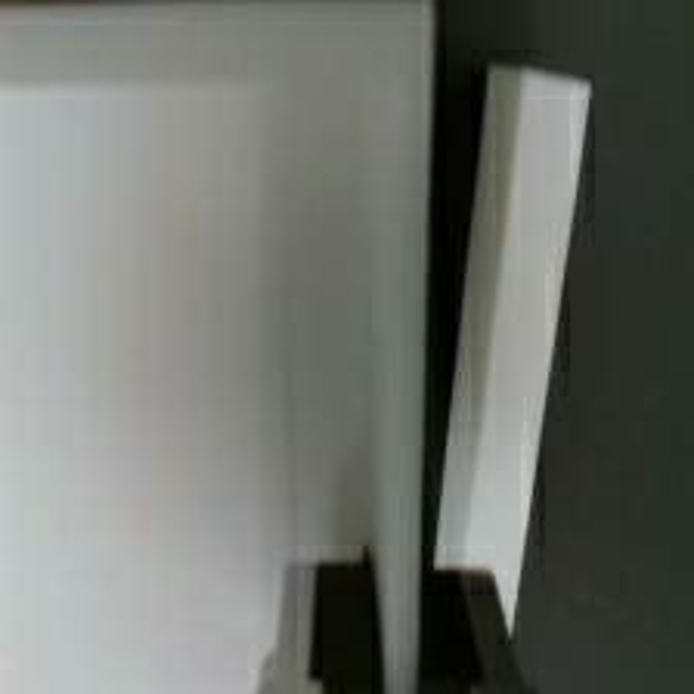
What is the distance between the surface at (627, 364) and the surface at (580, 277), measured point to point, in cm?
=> Roughly 3 centimeters
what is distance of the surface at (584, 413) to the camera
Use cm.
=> Roughly 20 centimeters
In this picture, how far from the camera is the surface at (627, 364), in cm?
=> Roughly 19 centimeters
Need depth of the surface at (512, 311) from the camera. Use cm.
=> Roughly 16 centimeters
